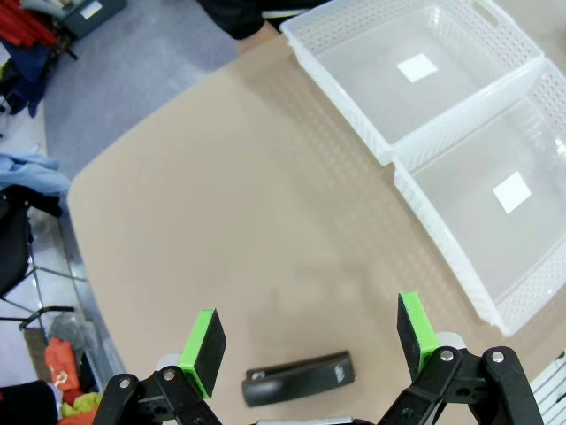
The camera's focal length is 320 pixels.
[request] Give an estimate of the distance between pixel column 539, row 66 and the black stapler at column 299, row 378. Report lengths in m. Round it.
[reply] My estimate is 0.48 metres.
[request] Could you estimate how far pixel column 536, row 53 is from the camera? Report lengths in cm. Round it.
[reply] Roughly 29 centimetres from the viewpoint.
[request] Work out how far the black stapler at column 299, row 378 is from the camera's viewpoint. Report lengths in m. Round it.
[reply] It's about 0.29 metres away.
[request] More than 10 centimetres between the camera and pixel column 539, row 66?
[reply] Yes.
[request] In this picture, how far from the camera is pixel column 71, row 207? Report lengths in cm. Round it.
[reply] It's roughly 44 centimetres from the lens.
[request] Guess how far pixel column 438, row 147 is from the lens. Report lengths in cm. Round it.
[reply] About 34 centimetres from the camera.
